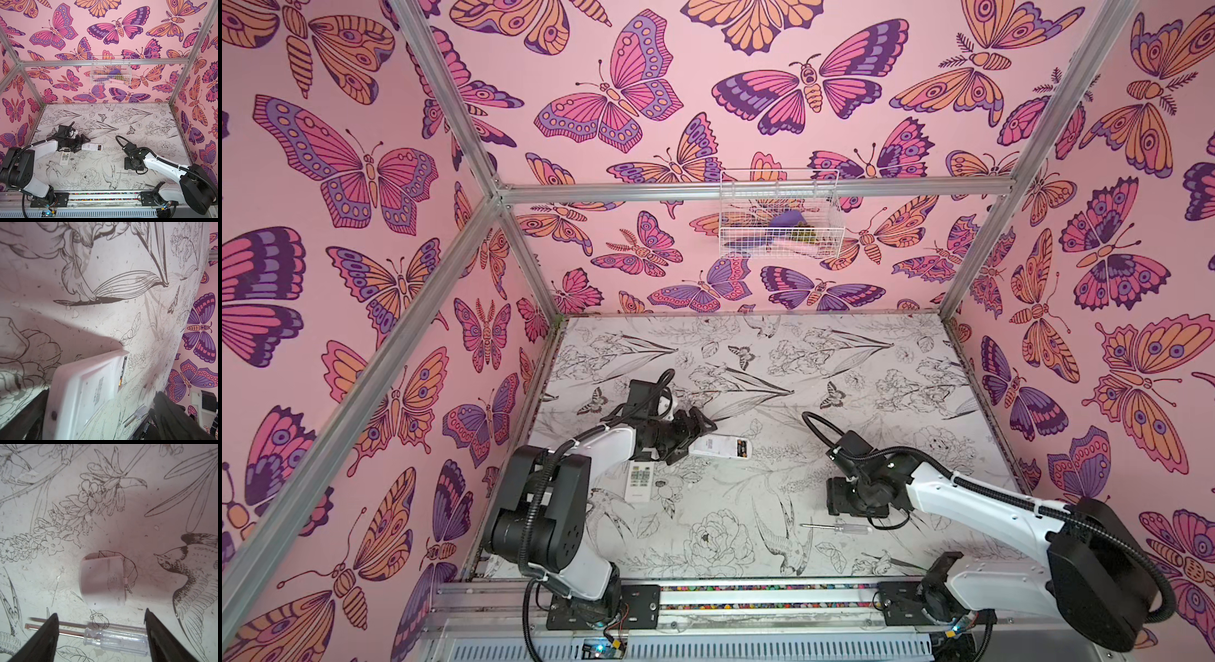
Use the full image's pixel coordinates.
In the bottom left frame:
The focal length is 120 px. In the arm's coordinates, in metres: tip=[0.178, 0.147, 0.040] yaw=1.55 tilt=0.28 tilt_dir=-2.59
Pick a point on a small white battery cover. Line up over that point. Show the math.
Small white battery cover: at (104, 581)
Going straight down, the gripper lands at: (105, 594)
Error right in the picture ≈ -0.001 m
Error up in the picture ≈ 0.014 m
Picture right, in the arm's axes = (cos(yaw), sin(yaw)) = (cos(1.55), sin(1.55)) = (0.021, 1.000)
Picture up, in the arm's axes = (-sin(yaw), cos(yaw)) = (-1.000, 0.021)
Move = error right × picture right + error up × picture up = -0.001 × (0.021, 1.000) + 0.014 × (-1.000, 0.021) = (-0.014, -0.001) m
Goal = tip + move = (0.178, 0.147) + (-0.014, -0.001) = (0.164, 0.146) m
Length of the move = √((-0.014)² + (-0.001)²) = 0.014 m
Lined up already (within 0.02 m)? 0.014 < 0.02, so yes
